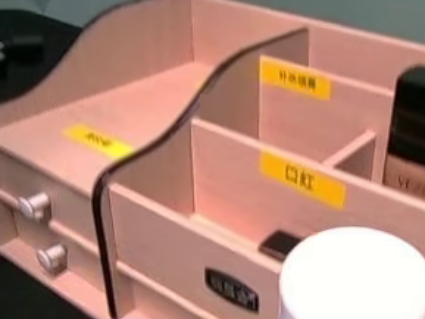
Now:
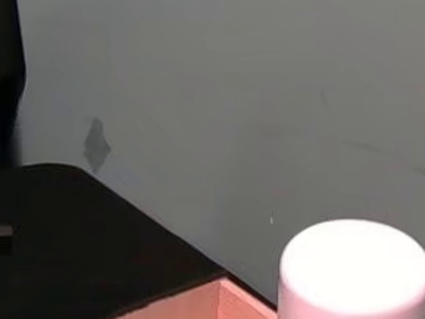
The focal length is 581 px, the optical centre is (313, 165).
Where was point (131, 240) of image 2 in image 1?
hidden
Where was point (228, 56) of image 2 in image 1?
out of view
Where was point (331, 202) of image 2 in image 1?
out of view
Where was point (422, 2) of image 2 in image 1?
out of view
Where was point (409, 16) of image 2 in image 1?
out of view
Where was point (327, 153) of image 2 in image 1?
out of view
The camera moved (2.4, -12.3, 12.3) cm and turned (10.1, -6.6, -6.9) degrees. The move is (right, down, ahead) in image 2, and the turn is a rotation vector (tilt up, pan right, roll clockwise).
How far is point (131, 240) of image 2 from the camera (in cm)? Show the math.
Match in image 1: hidden, so can't triangulate
Depth by eye ≈ 63.5 cm
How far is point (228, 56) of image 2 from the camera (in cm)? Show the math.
Match in image 1: out of view, so can't triangulate
Depth by eye ≈ 55.1 cm
